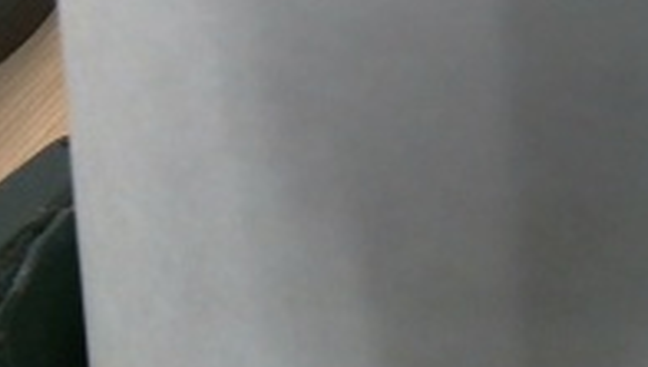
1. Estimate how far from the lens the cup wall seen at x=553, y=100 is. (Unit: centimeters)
Around 4.6 cm.
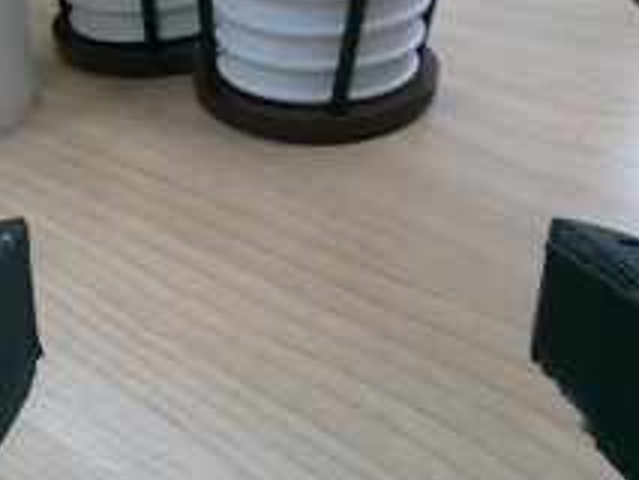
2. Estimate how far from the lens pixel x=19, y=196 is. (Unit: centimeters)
Around 23.0 cm.
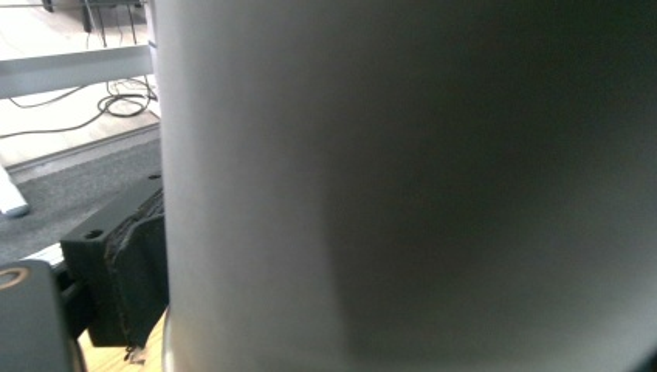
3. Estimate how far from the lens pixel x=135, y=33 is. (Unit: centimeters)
Around 249.8 cm.
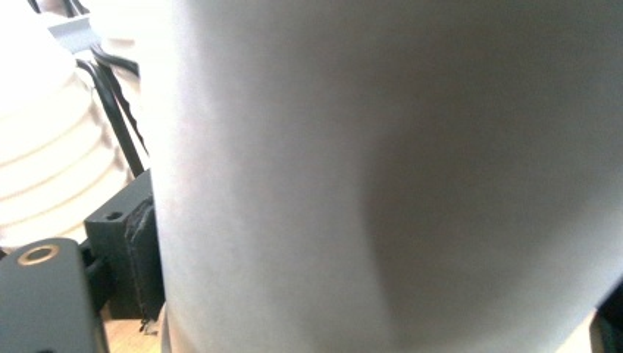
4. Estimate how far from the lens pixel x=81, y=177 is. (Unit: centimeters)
Around 15.7 cm.
